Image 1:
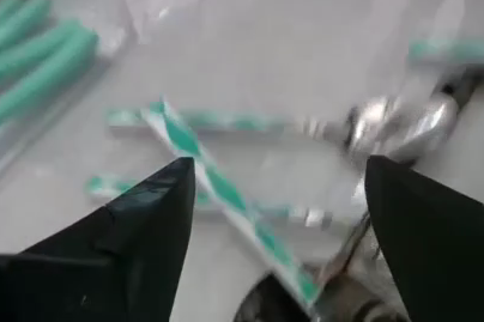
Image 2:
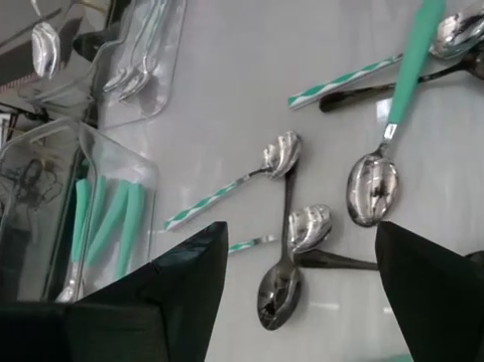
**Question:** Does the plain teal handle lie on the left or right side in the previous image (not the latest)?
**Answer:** Left

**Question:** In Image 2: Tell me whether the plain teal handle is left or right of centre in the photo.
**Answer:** Right

